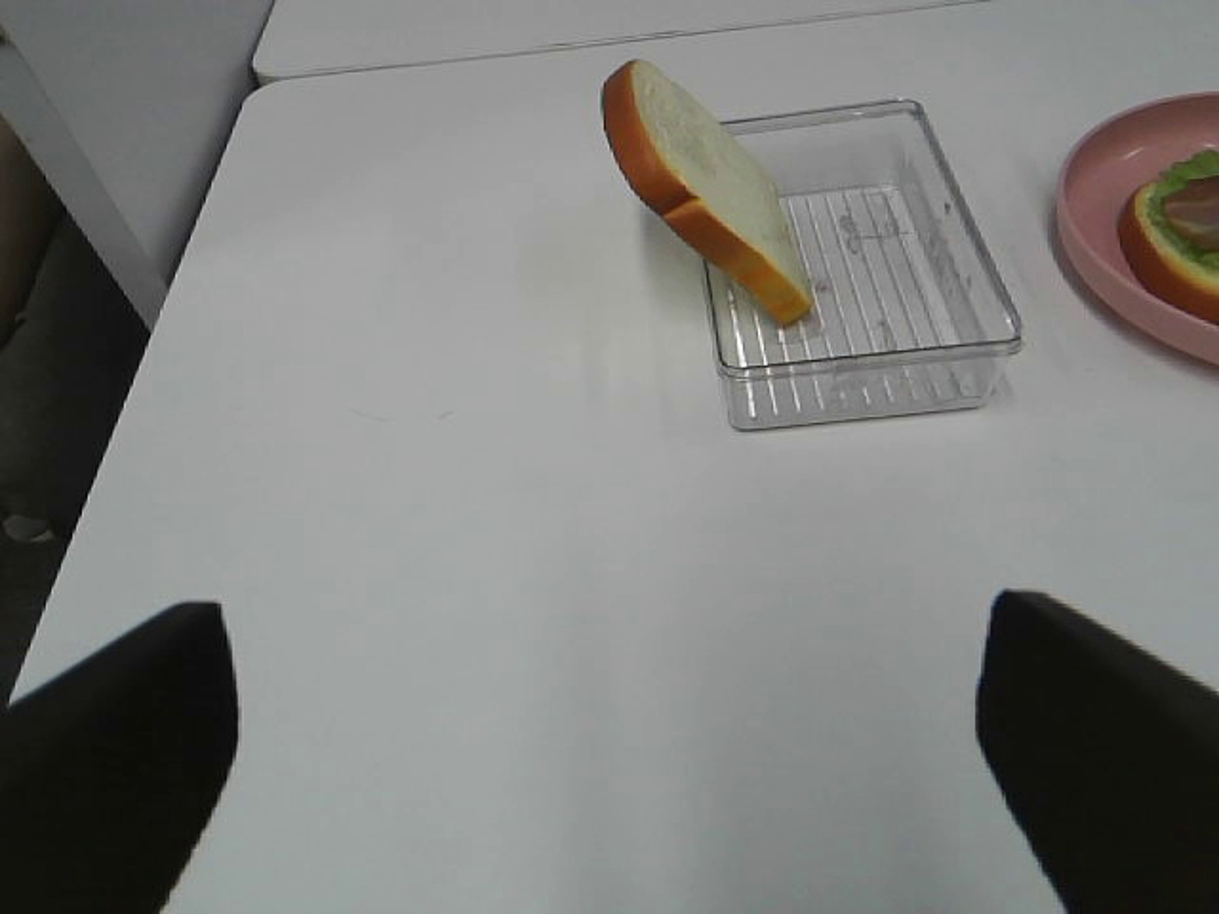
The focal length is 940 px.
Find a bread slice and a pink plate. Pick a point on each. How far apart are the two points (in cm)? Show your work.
Bread slice: pixel (682, 162), depth: about 43.3 cm
Pink plate: pixel (1132, 147), depth: about 53.0 cm
Gap in the image plane: about 26.1 cm
Depth gap = 53.0 - 43.3 = 9.7 cm
Straight-line distance = sqrt(gap in the image plane^2 + depth gap^2) = sqrt(26.1^2 + 9.7^2) = 27.8 cm
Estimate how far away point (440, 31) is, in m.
0.720
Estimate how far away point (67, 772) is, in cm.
8.6
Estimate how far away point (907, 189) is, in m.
0.534
